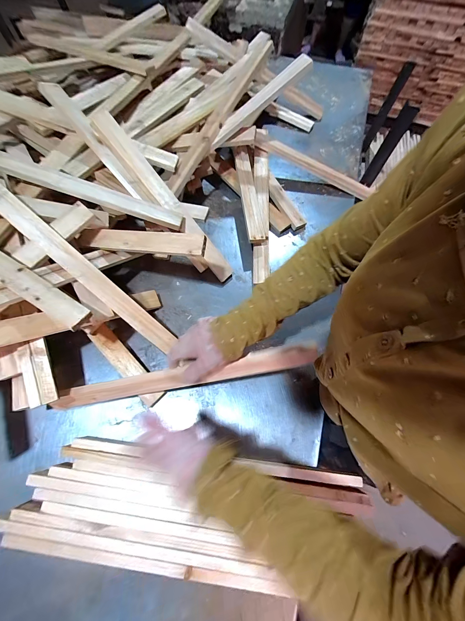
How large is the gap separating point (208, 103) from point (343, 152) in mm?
448

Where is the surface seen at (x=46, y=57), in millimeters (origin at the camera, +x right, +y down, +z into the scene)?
(-619, -841, 813)

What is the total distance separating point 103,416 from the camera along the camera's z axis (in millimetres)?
474

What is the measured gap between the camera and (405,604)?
18.6 centimetres

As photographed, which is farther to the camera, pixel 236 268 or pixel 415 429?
pixel 236 268

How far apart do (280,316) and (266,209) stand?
14.47 inches

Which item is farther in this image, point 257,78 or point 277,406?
point 257,78

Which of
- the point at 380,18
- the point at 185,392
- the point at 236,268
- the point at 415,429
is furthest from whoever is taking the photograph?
the point at 380,18

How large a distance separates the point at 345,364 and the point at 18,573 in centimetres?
58.6

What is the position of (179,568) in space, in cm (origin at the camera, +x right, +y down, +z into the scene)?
(-7.7, 37.8, 35.7)

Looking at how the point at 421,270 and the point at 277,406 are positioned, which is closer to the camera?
the point at 421,270

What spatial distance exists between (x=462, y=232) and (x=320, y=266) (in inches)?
8.22

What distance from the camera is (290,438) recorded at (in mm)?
469

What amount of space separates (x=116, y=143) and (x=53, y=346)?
46.3cm

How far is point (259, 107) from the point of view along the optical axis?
58.3 centimetres

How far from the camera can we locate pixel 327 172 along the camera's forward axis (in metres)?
0.753

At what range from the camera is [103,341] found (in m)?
0.496

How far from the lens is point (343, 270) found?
1.161 ft

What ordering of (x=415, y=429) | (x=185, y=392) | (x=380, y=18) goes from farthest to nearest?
1. (x=380, y=18)
2. (x=185, y=392)
3. (x=415, y=429)

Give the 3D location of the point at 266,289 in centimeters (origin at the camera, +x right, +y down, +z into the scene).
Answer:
(5.3, -3.3, 38.4)

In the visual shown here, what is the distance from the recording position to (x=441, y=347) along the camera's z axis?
0.541ft

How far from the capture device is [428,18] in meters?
1.287

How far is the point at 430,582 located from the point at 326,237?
35.5 centimetres
